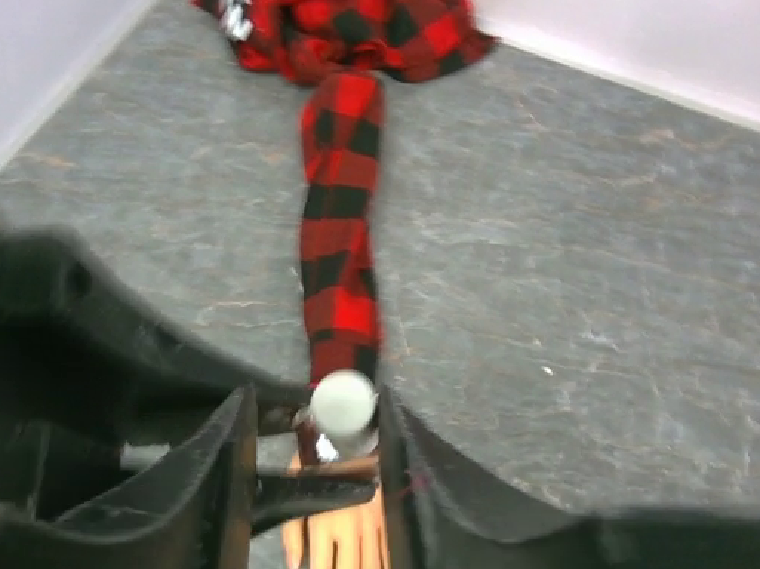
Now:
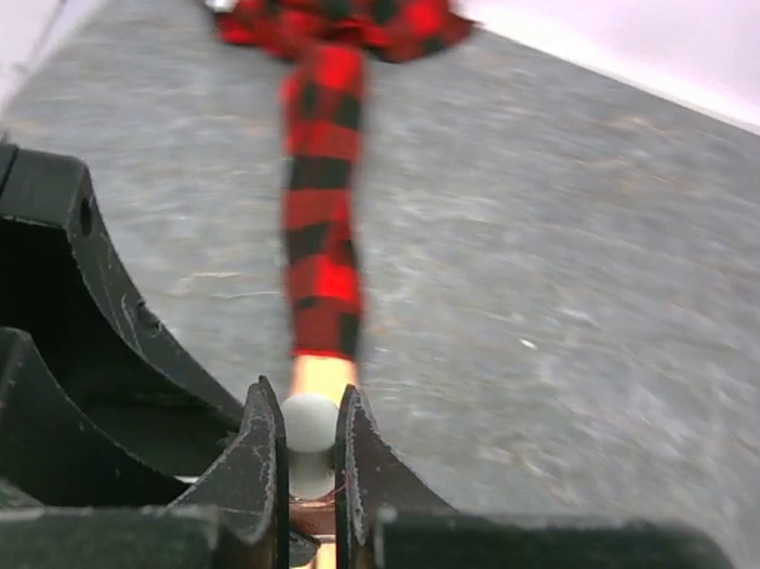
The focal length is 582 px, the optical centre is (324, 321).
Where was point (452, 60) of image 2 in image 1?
[472, 77]
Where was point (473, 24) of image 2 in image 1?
[494, 39]
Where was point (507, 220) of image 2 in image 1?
[527, 242]
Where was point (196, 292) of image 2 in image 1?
[218, 322]
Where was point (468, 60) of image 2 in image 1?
[488, 77]
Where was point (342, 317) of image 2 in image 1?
[360, 349]
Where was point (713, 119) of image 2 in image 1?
[746, 130]
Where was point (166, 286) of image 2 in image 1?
[189, 316]
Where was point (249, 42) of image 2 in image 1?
[268, 68]
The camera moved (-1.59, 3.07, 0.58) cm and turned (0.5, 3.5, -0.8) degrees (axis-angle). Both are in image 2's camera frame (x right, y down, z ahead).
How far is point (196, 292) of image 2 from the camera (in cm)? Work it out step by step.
Match in image 1: (218, 322)
Lens distortion: small
Corrected for the turn = (218, 322) rotated by (-0.5, -3.5, 0.8) degrees = (181, 325)
Shift in y = 325 - 292 = 33 px
Pixels from centre = 325 - 321 = 4 px
Depth = (focal length × move down - pixels from centre × move ahead) / shift = (582 × 3.07 - 4 × 0.58) / 33 = (1786.74 - 2.32) / 33 = 1784.42 / 33 = 54.1 cm
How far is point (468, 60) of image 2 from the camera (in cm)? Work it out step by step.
Match in image 1: (488, 77)
Lens distortion: small
Corrected for the turn = (488, 77) rotated by (-0.5, -3.5, 0.8) degrees = (453, 89)
Shift in y = 89 - 60 = 29 px
Pixels from centre = 89 - 321 = -232 px
Depth = (focal length × move down - pixels from centre × move ahead) / shift = (582 × 3.07 - (-232) × 0.58) / 29 = (1786.74 - (-134.56)) / 29 = 1921.3 / 29 = 66.3 cm
